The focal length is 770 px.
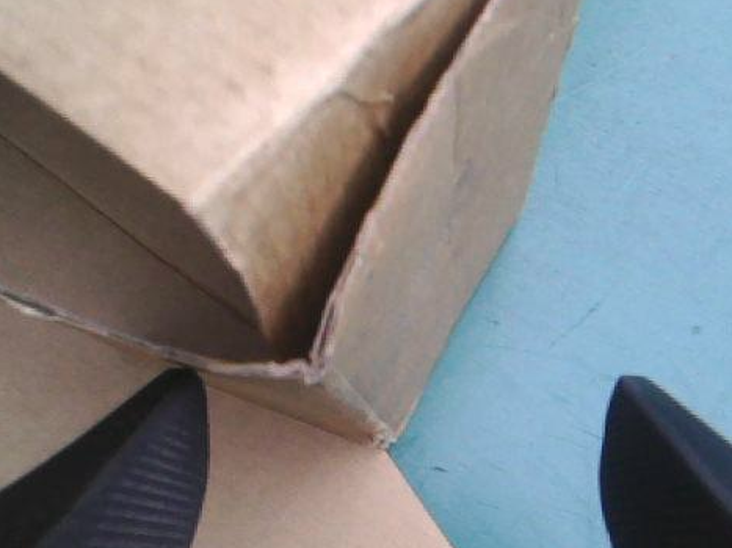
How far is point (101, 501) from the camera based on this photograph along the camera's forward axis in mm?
86

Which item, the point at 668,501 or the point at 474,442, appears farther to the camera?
the point at 474,442

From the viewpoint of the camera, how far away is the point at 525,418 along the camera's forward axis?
0.277 meters

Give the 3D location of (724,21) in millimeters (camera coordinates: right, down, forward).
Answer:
(156, -110, 326)

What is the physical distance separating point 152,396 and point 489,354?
19.1 cm

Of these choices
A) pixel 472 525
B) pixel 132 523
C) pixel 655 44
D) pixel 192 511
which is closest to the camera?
pixel 132 523

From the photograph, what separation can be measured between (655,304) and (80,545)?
24.9 centimetres

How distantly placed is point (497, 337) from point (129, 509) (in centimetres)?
20.6

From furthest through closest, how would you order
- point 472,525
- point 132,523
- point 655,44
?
1. point 655,44
2. point 472,525
3. point 132,523

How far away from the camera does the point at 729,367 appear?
281 mm

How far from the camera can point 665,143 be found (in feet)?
1.014

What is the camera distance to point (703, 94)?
1.035ft

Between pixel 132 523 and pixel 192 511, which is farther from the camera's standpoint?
pixel 192 511

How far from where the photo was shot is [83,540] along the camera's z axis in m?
0.081

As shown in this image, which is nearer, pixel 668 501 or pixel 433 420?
pixel 668 501

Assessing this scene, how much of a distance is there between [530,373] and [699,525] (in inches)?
7.66

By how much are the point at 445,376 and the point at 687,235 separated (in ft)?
0.360

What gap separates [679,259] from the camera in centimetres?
29.4

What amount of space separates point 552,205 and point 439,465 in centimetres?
10.9

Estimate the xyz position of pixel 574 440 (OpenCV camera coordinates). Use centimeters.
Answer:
(7.3, 5.8, 27.4)

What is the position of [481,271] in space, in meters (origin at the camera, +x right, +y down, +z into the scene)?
(0.041, -0.001, 0.275)

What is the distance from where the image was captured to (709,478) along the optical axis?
0.089 metres

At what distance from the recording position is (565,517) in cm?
26.7
